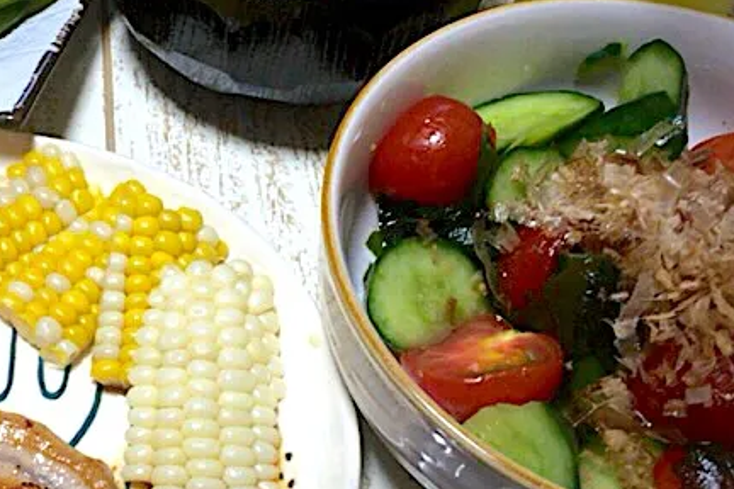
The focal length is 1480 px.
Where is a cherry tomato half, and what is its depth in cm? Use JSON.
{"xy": [486, 367], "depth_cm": 37.2}
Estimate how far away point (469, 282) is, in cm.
39.9
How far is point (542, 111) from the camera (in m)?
0.428
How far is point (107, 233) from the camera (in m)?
0.444
